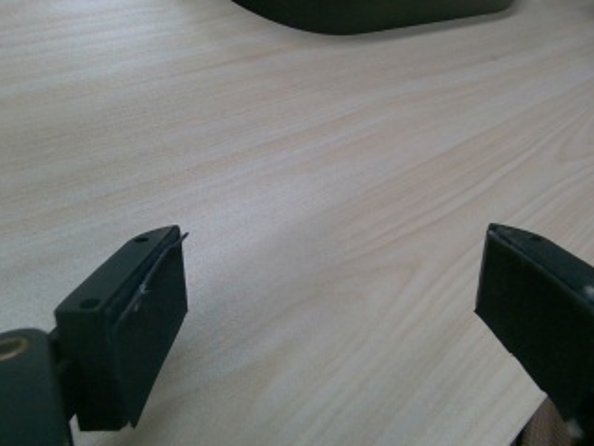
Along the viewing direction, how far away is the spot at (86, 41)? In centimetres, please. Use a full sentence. From where the picture was taken, the spot at (86, 41) is about 16.2cm away.
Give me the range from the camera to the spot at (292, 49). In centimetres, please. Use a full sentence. The spot at (292, 49) appears at a camera distance of 20.3cm.
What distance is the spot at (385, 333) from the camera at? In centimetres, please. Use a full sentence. From where the picture was taken, the spot at (385, 333) is about 14.8cm away.
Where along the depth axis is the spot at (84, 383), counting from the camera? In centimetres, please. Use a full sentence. Seen from the camera, the spot at (84, 383) lies at a depth of 6.4cm.
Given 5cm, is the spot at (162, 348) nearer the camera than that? nope
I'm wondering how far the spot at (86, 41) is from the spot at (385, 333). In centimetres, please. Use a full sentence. The Euclidean distance from the spot at (385, 333) to the spot at (86, 41) measures 16.5cm.
